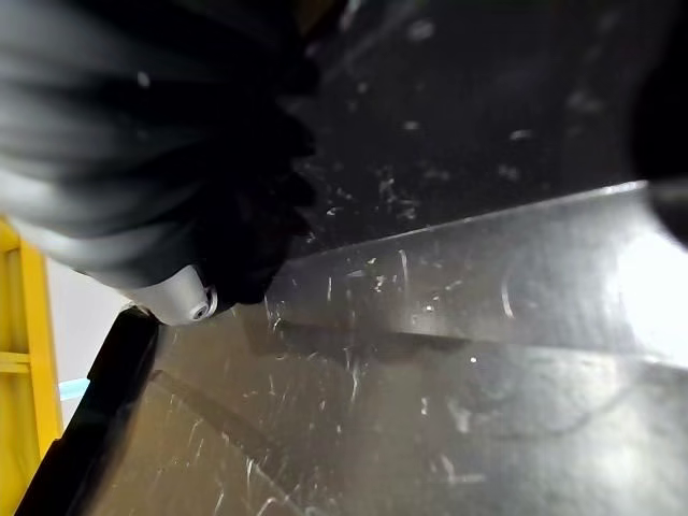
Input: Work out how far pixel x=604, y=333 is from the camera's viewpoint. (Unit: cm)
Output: Approximately 4.6 cm.
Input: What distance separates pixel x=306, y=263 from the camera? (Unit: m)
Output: 0.093 m from the camera.
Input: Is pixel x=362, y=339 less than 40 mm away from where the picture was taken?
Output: Nope
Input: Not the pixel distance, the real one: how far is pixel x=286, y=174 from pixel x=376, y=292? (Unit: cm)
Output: Somewhere around 3.3 cm.
